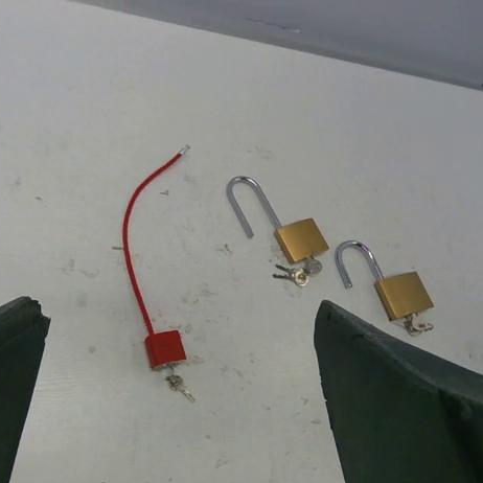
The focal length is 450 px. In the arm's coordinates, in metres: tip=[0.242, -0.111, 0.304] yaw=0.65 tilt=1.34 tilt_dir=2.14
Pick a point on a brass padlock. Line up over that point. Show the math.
Brass padlock: pixel (299, 237)
Going straight down, the gripper lands at: (78, 407)
Error right in the picture ≈ 0.237 m
Error up in the picture ≈ 0.204 m
Picture right, in the arm's axes = (cos(yaw), sin(yaw)) = (cos(0.65), sin(0.65)) = (0.796, 0.605)
Picture up, in the arm's axes = (-sin(yaw), cos(yaw)) = (-0.605, 0.796)
Move = error right · picture right + error up · picture up = 0.237 · (0.796, 0.605) + 0.204 · (-0.605, 0.796) = (0.065, 0.306) m
New position = tip + move = (0.242, -0.111) + (0.065, 0.306) = (0.307, 0.195) m
Length of the move = √(0.065² + 0.306²) = 0.313 m
Lined up before moving (within 0.02 m)? 0.313 ≥ 0.02, so no
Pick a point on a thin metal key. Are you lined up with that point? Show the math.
Thin metal key: pixel (176, 384)
Going straight down, the gripper lands at: (78, 407)
Error right in the picture ≈ 0.091 m
Error up in the picture ≈ 0.026 m
Picture right, in the arm's axes = (cos(yaw), sin(yaw)) = (cos(0.65), sin(0.65)) = (0.796, 0.605)
Picture up, in the arm's axes = (-sin(yaw), cos(yaw)) = (-0.605, 0.796)
Move = error right · picture right + error up · picture up = 0.091 · (0.796, 0.605) + 0.026 · (-0.605, 0.796) = (0.057, 0.076) m
New position = tip + move = (0.242, -0.111) + (0.057, 0.076) = (0.299, -0.035) m
Length of the move = √(0.057² + 0.076²) = 0.095 m
Lined up (within 0.02 m)? 0.095 ≥ 0.02, so no
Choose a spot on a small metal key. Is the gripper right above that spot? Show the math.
Small metal key: pixel (296, 274)
Going straight down, the gripper lands at: (78, 407)
Error right in the picture ≈ 0.235 m
Error up in the picture ≈ 0.160 m
Picture right, in the arm's axes = (cos(yaw), sin(yaw)) = (cos(0.65), sin(0.65)) = (0.796, 0.605)
Picture up, in the arm's axes = (-sin(yaw), cos(yaw)) = (-0.605, 0.796)
Move = error right · picture right + error up · picture up = 0.235 · (0.796, 0.605) + 0.160 · (-0.605, 0.796) = (0.090, 0.270) m
New position = tip + move = (0.242, -0.111) + (0.090, 0.270) = (0.332, 0.159) m
Length of the move = √(0.090² + 0.270²) = 0.285 m
Lined up (within 0.02 m)? 0.285 ≥ 0.02, so no
